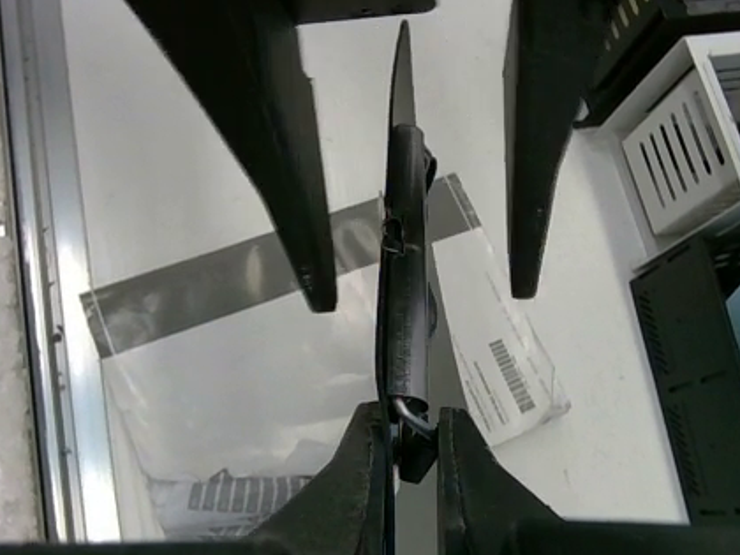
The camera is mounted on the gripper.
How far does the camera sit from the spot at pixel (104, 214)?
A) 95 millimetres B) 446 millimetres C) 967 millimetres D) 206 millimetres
B
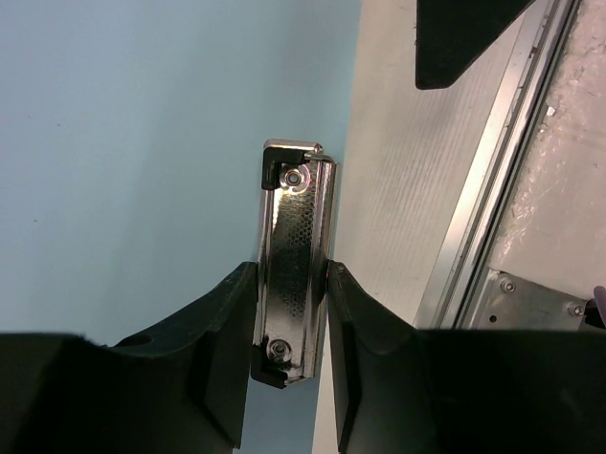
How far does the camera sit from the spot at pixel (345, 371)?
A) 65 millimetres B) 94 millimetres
B
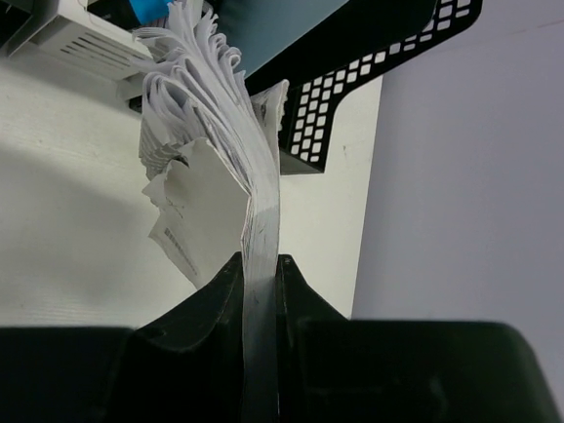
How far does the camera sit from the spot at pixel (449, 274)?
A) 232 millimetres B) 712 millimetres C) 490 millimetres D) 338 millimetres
B
